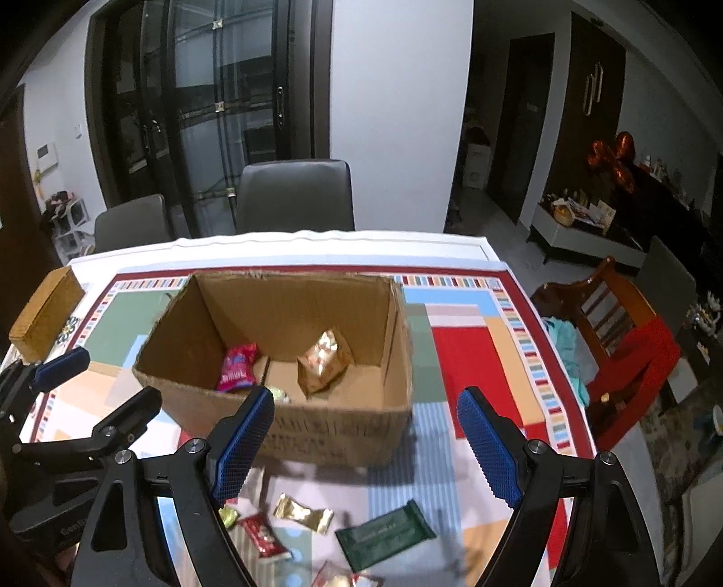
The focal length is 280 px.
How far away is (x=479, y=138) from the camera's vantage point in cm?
275.0

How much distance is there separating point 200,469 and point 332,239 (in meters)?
0.590

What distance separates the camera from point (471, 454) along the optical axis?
0.284 m

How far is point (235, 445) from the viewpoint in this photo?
0.244ft

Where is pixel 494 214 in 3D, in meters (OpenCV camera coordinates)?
(1.348, -1.016, 2.585)

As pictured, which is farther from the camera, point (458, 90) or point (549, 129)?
point (549, 129)

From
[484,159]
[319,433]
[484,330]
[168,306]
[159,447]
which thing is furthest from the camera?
[484,159]

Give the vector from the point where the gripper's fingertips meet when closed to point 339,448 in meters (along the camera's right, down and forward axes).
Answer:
(-0.024, 0.080, 0.087)

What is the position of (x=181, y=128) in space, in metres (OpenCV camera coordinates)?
(-1.006, -0.999, 1.027)

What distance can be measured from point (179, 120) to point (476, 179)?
3199 mm

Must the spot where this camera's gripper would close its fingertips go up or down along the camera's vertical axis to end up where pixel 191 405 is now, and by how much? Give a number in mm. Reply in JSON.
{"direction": "down", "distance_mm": 40}

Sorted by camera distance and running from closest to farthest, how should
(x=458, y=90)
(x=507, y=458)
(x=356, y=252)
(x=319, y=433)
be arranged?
(x=507, y=458)
(x=319, y=433)
(x=356, y=252)
(x=458, y=90)

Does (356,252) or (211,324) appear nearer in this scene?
(211,324)

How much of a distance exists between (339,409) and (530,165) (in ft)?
9.328

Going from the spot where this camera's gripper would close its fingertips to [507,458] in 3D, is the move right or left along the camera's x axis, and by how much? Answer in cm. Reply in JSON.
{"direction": "right", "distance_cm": 4.2}

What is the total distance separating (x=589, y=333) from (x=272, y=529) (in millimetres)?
813

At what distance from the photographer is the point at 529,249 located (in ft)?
6.913

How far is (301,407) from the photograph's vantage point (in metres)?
0.167

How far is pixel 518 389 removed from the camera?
34.7 centimetres

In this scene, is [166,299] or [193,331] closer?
[193,331]

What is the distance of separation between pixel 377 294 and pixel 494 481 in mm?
228

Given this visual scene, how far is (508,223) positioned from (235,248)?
265.6 cm

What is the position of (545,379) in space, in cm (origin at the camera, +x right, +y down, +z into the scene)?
(27.7, 10.6, 35.6)

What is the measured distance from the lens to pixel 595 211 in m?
1.697

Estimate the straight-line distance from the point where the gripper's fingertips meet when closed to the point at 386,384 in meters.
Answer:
0.204

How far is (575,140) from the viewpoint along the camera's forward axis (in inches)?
57.73

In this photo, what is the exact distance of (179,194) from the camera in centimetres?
129.2
